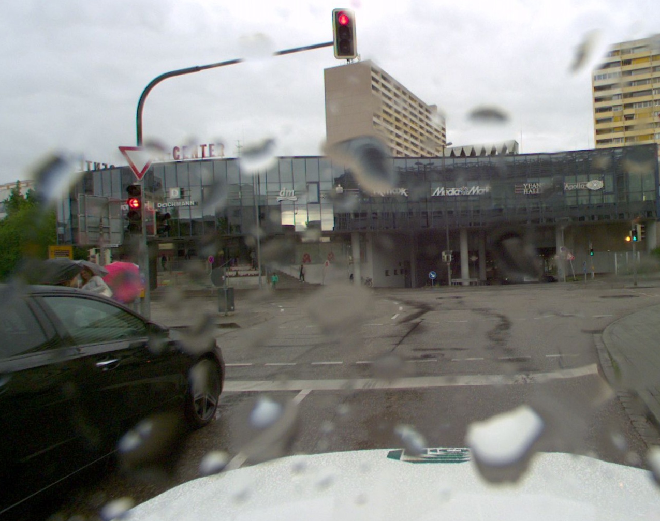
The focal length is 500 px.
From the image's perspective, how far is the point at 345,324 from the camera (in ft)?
39.9

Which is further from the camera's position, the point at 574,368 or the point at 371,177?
the point at 371,177

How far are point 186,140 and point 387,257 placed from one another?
150 feet

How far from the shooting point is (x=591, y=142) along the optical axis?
8.84 m

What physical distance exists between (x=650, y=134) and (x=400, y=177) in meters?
40.6

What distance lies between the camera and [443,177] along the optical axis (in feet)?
159

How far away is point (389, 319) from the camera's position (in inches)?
509

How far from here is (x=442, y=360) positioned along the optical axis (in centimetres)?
695

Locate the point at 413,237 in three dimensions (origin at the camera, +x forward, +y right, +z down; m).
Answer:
(62.17, 10.71, -2.83)

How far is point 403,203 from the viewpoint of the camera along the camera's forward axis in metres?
48.4

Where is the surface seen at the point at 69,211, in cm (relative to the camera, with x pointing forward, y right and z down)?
(6091, -2759, -524)

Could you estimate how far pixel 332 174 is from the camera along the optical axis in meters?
47.8

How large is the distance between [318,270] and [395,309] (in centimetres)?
3660

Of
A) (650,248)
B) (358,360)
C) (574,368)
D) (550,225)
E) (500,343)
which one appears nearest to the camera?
(574,368)

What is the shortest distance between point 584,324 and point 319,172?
1559 inches

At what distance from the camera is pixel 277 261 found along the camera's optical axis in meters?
53.1

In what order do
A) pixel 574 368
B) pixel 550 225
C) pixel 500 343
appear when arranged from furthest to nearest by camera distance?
pixel 550 225, pixel 500 343, pixel 574 368

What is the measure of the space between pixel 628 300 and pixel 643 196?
731 centimetres

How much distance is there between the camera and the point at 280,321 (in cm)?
1427

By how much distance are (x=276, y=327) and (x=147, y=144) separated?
490 cm

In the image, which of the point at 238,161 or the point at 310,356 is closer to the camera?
the point at 310,356

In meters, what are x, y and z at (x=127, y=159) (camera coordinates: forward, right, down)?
(12.00, -4.29, -2.19)

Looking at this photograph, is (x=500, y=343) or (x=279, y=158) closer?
(x=500, y=343)
